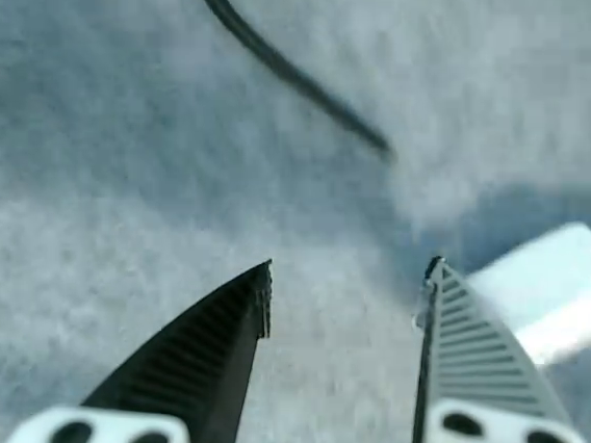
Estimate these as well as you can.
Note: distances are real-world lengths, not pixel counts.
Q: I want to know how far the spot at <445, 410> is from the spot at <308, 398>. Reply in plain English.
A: About 9.7 cm, straight-line.
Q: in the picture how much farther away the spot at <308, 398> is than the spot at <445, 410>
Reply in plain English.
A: Roughly 8.9 cm.
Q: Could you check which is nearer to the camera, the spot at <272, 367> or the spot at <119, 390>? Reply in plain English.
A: Should be the spot at <119, 390>.
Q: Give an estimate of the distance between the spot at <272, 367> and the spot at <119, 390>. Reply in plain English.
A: 8.6 cm or so.
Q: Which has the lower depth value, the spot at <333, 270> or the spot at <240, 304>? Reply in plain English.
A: The spot at <240, 304> is nearer the lens.
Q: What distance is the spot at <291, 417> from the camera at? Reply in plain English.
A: 17.2 cm or so.
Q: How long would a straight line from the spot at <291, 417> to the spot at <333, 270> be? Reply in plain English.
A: About 6.0 cm apart.
